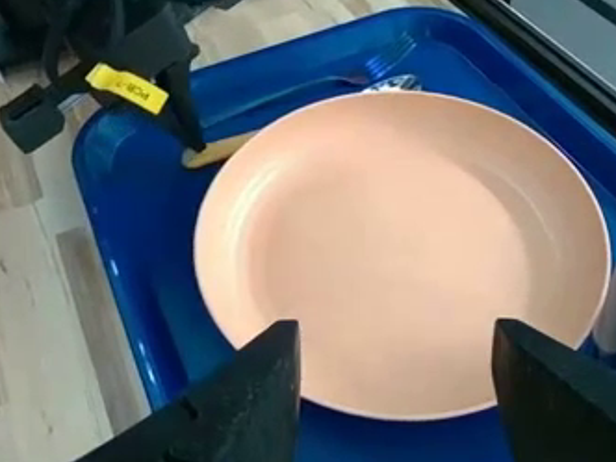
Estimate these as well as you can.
Question: In this picture, how far from the camera is the plate near (x=401, y=249), in inches?
Answer: 15.5 inches

